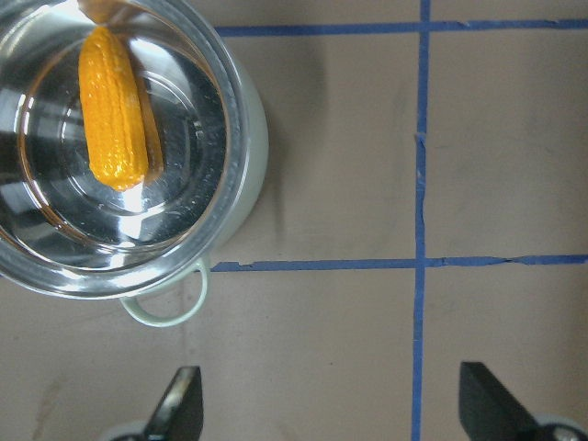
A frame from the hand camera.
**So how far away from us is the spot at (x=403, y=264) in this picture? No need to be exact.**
From the lens, the spot at (x=403, y=264) is about 0.44 meters away.

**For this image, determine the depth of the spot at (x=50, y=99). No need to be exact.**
Relative to the camera, the spot at (x=50, y=99) sits at a depth of 0.37 meters.

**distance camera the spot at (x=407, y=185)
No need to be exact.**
The camera sees the spot at (x=407, y=185) at a depth of 0.44 meters.

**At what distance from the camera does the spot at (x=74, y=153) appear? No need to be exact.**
The spot at (x=74, y=153) is at a depth of 0.39 meters.

